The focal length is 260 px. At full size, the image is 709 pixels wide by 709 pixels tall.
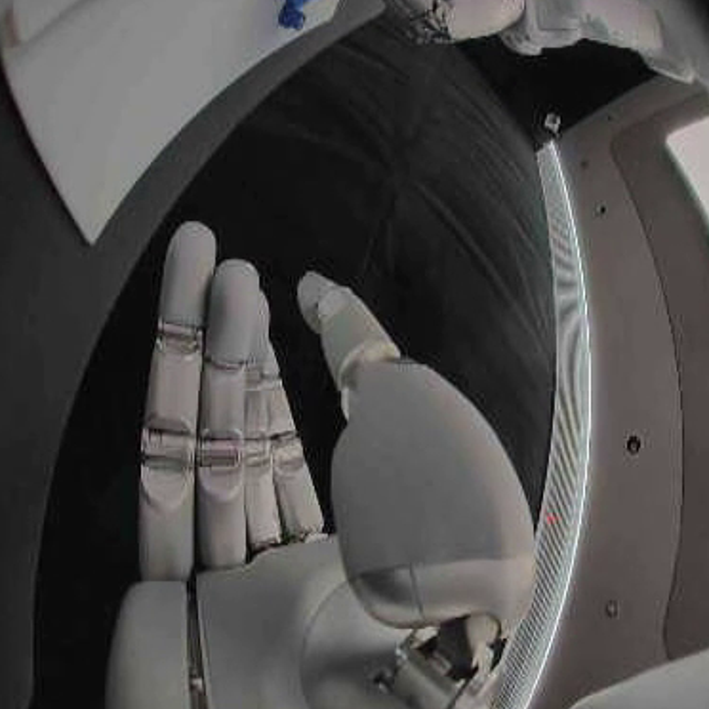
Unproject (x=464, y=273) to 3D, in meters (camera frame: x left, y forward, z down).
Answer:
(-0.448, 0.987, -0.269)

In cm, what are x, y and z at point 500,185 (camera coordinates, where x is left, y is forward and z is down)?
(-90.6, 134.3, -84.7)

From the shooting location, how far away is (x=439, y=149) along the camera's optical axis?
3.444 feet

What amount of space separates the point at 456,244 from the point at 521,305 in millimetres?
556

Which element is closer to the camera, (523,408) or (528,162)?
(523,408)

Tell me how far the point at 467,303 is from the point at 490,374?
25.5 centimetres

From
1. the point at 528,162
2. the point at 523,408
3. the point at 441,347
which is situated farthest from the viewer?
the point at 528,162

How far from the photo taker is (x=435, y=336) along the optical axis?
848 mm

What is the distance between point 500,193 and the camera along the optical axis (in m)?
1.322

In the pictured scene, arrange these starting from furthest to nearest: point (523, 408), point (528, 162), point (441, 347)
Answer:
point (528, 162)
point (523, 408)
point (441, 347)

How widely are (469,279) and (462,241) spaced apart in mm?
137

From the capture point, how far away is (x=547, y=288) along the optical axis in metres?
1.499

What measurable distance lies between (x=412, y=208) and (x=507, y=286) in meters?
0.656

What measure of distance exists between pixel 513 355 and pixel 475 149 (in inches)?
38.27

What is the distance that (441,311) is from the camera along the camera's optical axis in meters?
0.879

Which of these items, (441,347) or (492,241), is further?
(492,241)

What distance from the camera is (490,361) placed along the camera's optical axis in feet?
3.300

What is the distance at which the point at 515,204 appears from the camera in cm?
142.2

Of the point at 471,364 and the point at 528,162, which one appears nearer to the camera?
the point at 471,364

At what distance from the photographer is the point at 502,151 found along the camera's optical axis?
1501 mm

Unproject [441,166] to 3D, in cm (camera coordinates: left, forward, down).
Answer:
(-40.0, 103.0, -68.5)

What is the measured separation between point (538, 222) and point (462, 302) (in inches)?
54.29

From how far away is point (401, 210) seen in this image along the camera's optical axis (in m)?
0.840
